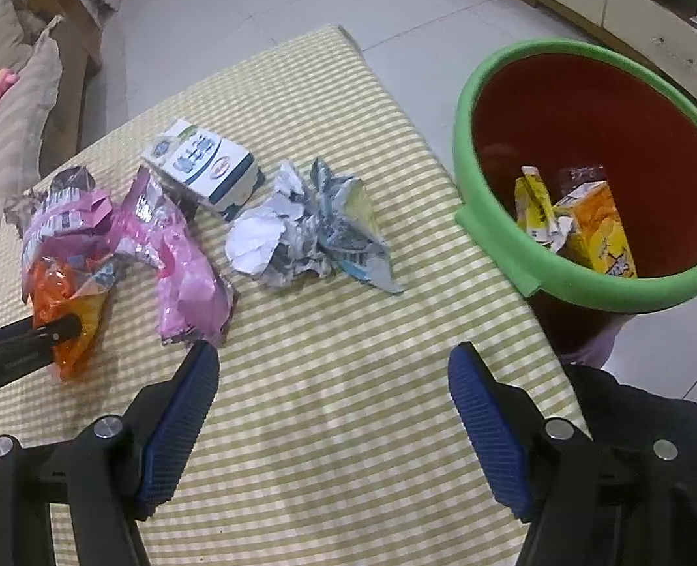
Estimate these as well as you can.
How far do you reckon point (593,306) is from point (168,440) (m)? Leave out the unit.
Answer:
0.237
Tell me how far it is between point (609,460) and point (130,358). Answer in m. Leave out the unit.
Answer:
0.316
Which object, point (531,35) or point (579,303), has more distance to the camera?
Answer:
point (531,35)
Estimate the distance that separates point (538,212) and point (531,35). Answer in m. Leave out the unit.
Answer:
0.947
Looking at this photo, what's the depth of point (609,460) (m)? Leave out the unit.
Answer:
0.069
